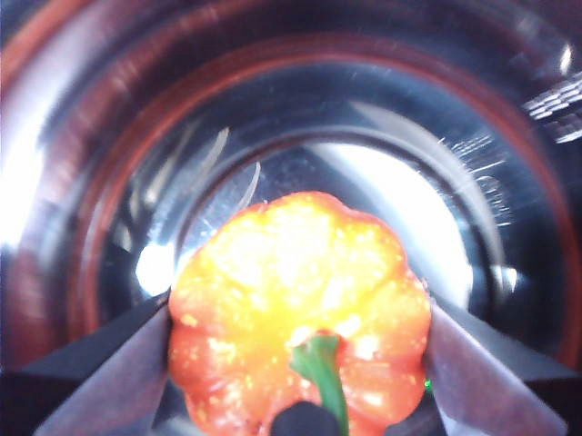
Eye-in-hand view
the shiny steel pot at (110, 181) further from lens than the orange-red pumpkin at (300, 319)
Yes
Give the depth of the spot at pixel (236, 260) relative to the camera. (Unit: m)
0.106 m
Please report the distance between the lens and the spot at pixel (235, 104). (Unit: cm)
16.3 cm
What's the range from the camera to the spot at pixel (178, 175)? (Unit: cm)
16.8 cm
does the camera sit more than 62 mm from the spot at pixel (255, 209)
Yes
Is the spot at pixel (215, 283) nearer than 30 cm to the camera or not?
Yes
